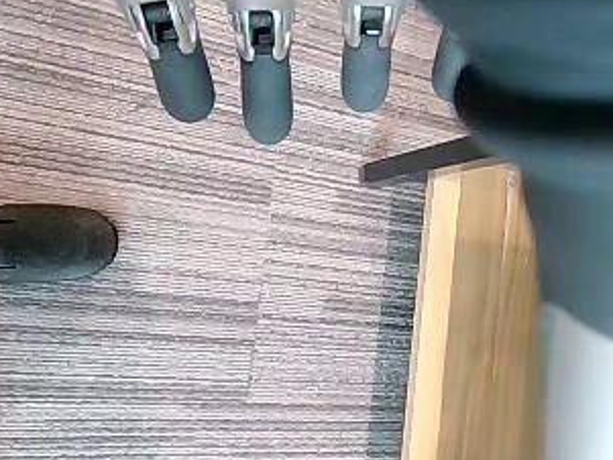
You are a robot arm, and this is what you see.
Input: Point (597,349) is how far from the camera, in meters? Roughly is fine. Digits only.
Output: 0.07
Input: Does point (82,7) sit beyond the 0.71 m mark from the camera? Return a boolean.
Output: false
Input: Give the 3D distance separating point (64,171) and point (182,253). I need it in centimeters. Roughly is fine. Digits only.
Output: 13
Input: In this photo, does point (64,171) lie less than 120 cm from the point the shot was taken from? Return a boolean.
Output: true
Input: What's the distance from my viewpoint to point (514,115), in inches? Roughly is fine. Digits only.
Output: 2
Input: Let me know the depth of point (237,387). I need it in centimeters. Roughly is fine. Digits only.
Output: 59
